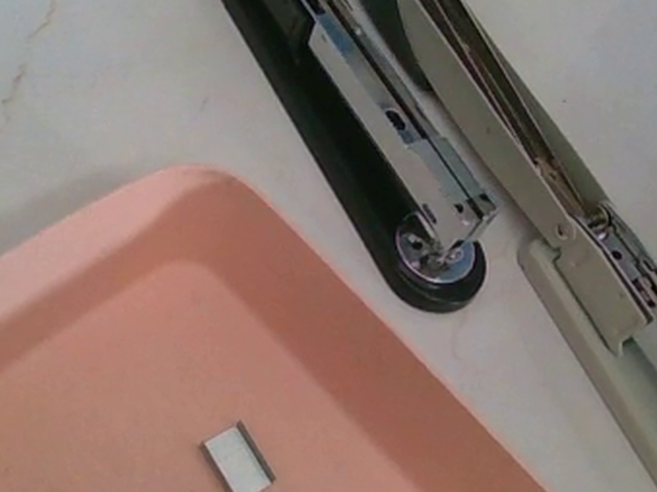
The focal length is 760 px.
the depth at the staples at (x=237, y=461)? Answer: The staples at (x=237, y=461) sits 213 mm from the camera.
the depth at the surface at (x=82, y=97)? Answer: The surface at (x=82, y=97) sits 263 mm from the camera.
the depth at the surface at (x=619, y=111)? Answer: The surface at (x=619, y=111) sits 329 mm from the camera.
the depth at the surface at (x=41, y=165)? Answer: The surface at (x=41, y=165) sits 247 mm from the camera.
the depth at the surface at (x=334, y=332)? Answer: The surface at (x=334, y=332) sits 214 mm from the camera.
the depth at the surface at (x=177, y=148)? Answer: The surface at (x=177, y=148) sits 263 mm from the camera.
